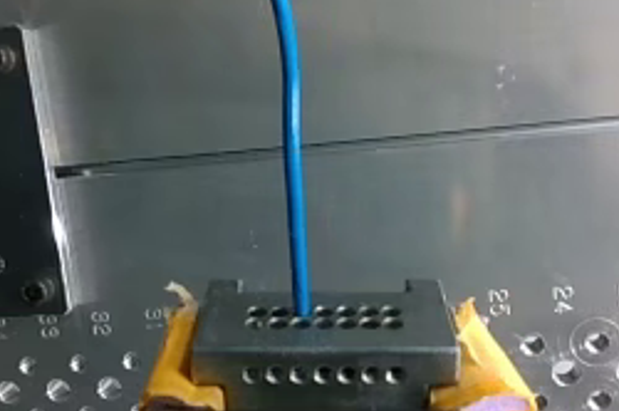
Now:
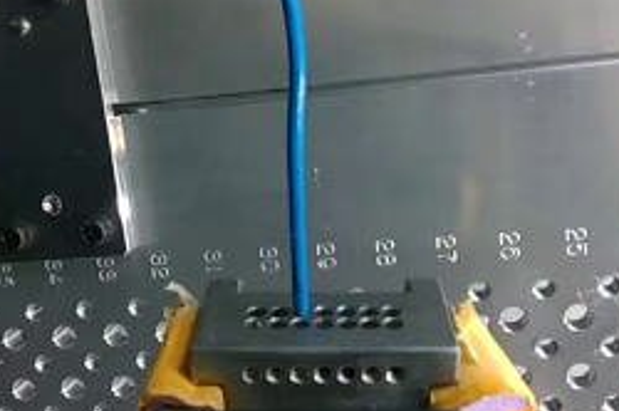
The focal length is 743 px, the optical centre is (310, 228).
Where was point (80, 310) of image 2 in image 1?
[23, 366]
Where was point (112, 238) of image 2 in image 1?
[53, 297]
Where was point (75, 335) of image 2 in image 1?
[19, 390]
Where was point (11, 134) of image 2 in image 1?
out of view
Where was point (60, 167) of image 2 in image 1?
[3, 227]
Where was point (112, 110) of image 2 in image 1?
[54, 172]
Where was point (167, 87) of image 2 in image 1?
[108, 152]
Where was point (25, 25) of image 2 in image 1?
out of view
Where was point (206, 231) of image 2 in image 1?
[147, 290]
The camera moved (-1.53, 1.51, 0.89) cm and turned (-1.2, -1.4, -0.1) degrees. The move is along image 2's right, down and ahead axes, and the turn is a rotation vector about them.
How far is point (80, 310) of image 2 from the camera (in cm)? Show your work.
Match in image 1: (23, 366)
Lens distortion: small
Without the rotation = (23, 366) rotated by (1.2, 1.4, 0.1) degrees = (44, 348)
Shift in y = 348 - 310 = 38 px
Pixels from centre = 348 - 228 = 120 px
Depth = (focal length · move down - pixels from centre · move ahead) / shift = (743 · 1.51 - 120 · 0.89) / 38 = (1121.93 - 106.8) / 38 = 1015.13 / 38 = 26.7 cm
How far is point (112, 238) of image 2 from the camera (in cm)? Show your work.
Match in image 1: (53, 297)
Lens distortion: small
Without the rotation = (53, 297) rotated by (1.2, 1.4, 0.1) degrees = (73, 280)
Shift in y = 280 - 238 = 42 px
Pixels from centre = 280 - 228 = 52 px
Depth = (focal length · move down - pixels from centre · move ahead) / shift = (743 · 1.51 - 52 · 0.89) / 42 = (1121.93 - 46.28) / 42 = 1075.65 / 42 = 25.6 cm
